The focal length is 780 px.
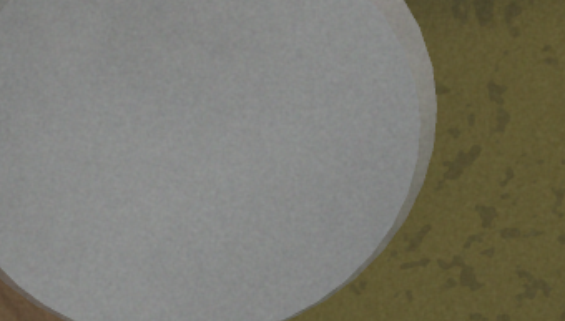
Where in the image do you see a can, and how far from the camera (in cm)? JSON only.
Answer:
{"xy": [181, 108], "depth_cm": 12.3}

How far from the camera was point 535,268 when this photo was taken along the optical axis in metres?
0.198

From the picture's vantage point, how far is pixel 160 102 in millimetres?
122

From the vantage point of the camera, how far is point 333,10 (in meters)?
0.120

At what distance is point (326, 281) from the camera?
5.70 inches
